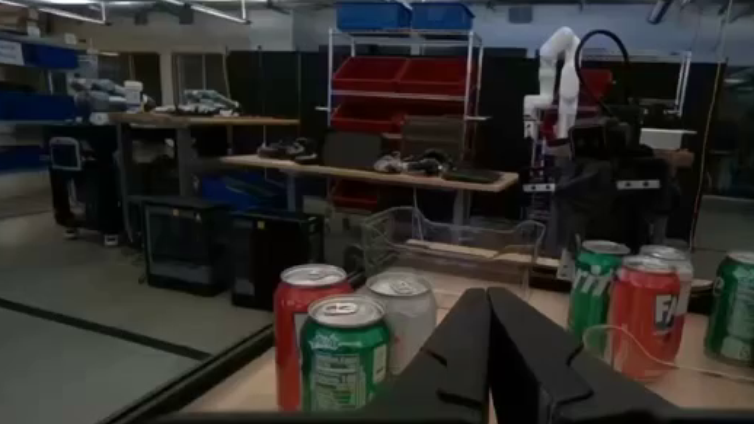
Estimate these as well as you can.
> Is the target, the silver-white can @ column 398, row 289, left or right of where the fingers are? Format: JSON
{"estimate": "left"}
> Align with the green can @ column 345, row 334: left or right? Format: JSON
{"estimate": "left"}
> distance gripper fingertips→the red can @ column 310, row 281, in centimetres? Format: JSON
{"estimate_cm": 29.5}
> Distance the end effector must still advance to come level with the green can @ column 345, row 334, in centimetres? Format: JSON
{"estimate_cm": 16.7}
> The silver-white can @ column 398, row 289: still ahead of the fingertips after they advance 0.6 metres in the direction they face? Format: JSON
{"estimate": false}
